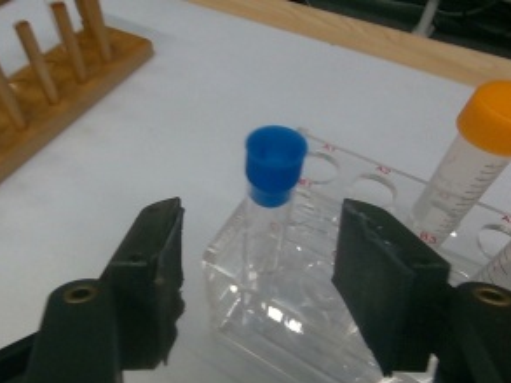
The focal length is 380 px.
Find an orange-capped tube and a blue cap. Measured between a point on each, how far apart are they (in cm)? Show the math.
Orange-capped tube: pixel (506, 117), depth ≈ 10.0 cm
Blue cap: pixel (276, 143), depth ≈ 10.0 cm
Difference in the image plane ≈ 6.2 cm
Depth difference = 10.0 - 10.0 = 0.0 cm
Distance = sqrt(difference in the image plane^2 + depth difference^2) = sqrt(6.2^2 + 0.0^2) = 6.2 cm
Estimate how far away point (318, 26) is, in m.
0.399
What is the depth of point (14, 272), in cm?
20.8
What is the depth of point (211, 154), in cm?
26.0
